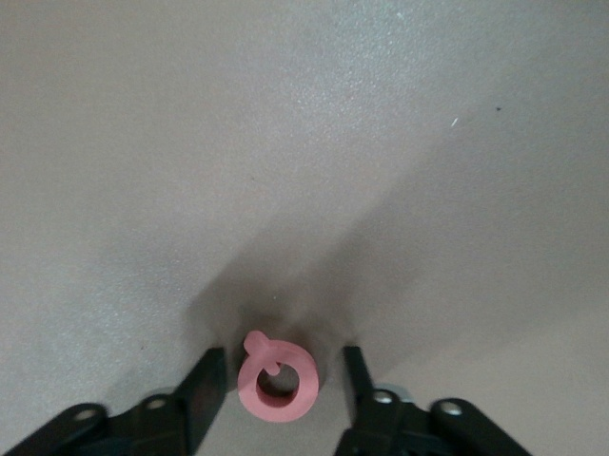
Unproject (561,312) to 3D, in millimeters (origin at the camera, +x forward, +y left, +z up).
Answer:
(151, -105, -34)

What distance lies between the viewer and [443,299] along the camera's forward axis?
0.150 metres

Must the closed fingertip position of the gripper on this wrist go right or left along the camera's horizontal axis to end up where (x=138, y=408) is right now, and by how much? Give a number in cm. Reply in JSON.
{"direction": "left", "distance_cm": 4.0}

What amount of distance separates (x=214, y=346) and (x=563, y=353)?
14.5 centimetres

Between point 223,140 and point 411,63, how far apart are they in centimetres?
7.8

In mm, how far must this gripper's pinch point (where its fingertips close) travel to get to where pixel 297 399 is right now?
22

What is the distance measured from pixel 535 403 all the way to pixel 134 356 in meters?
0.169

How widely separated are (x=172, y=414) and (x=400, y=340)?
0.090 m

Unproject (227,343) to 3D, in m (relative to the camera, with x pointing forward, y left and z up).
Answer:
(0.151, 0.032, -0.047)

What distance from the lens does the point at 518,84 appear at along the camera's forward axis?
0.463 ft

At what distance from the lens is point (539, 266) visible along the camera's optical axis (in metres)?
0.148

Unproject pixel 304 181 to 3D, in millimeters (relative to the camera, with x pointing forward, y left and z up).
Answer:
(144, 1, 19)

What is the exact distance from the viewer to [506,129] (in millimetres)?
143

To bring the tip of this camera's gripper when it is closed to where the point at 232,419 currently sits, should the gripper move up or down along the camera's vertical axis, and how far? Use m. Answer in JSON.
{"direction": "down", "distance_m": 0.020}

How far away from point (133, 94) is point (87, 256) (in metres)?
0.066

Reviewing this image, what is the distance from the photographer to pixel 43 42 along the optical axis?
13.7cm

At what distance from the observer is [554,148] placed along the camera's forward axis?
0.144m

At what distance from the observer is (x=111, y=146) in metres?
0.142

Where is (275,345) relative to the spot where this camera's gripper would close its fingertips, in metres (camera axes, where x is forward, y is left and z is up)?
(-0.019, 0.001, 0.014)

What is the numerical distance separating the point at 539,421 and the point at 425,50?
6.31 inches

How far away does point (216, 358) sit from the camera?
0.479 feet

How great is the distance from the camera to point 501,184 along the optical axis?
14.5cm
